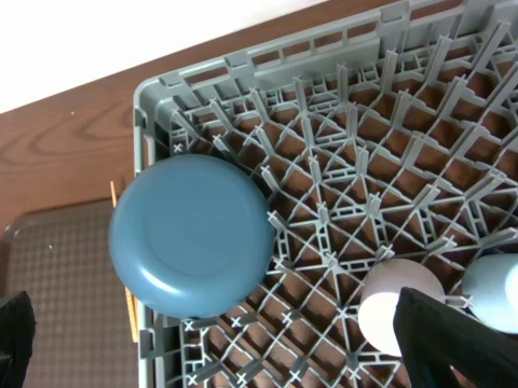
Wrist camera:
What would you say the width of the plate is, in centimetres? Roughly is fine. Just the number.
18

